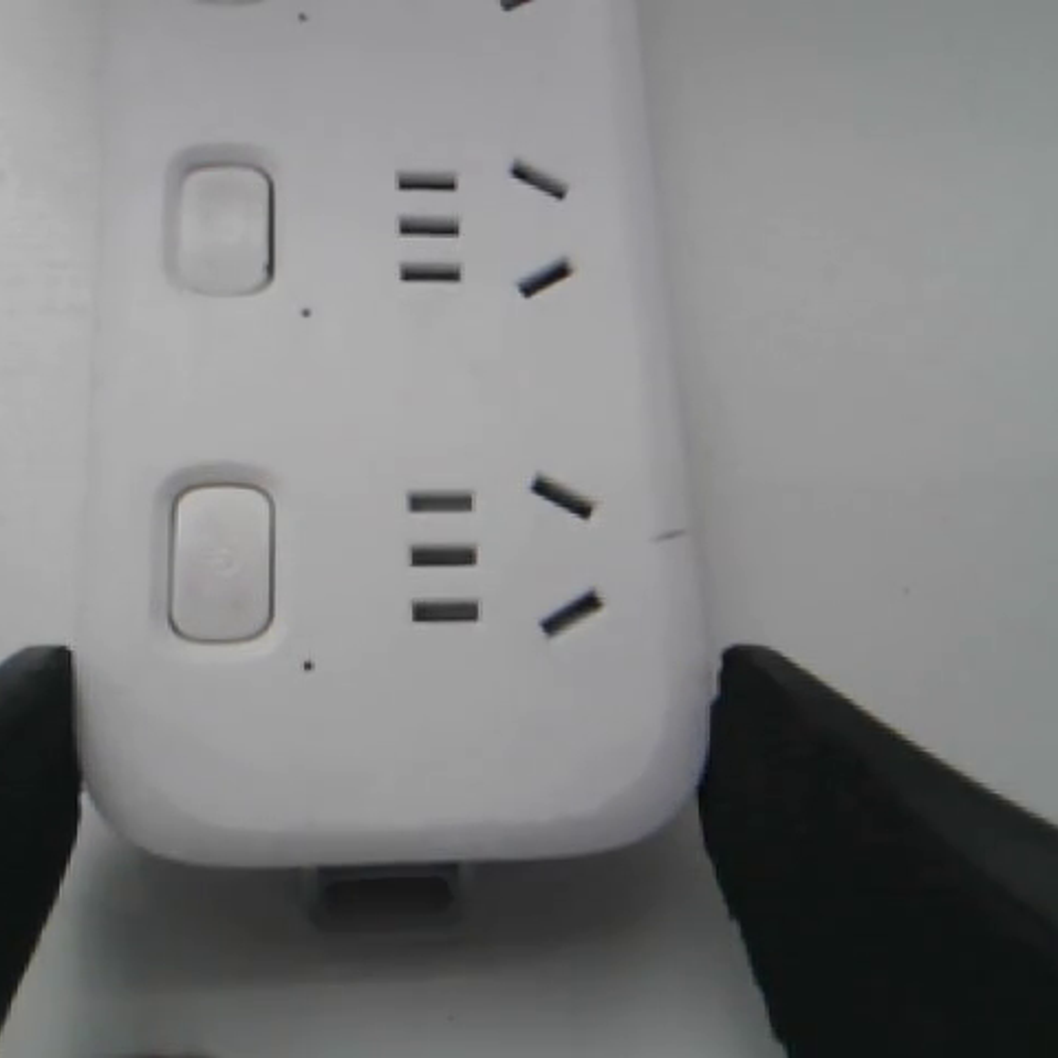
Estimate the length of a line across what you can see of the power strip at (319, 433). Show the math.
Physical size ≈ 7.0 cm
Endpoints: (93, 433), (675, 433)
Size in pixels = 675 − 93 = 582 px
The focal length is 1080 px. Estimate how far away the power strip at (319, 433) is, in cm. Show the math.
Distance from the camera = focal length × physical size / size in pixels = 1080 × 7.0 / 582 = 13.0 cm
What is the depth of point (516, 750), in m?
0.12
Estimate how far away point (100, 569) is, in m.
0.12
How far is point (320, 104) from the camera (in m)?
0.14
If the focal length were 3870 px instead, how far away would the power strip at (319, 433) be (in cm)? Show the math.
Distance from the camera = focal length × physical size / size in pixels = 3870 × 7.0 / 582 = 46.5 cm
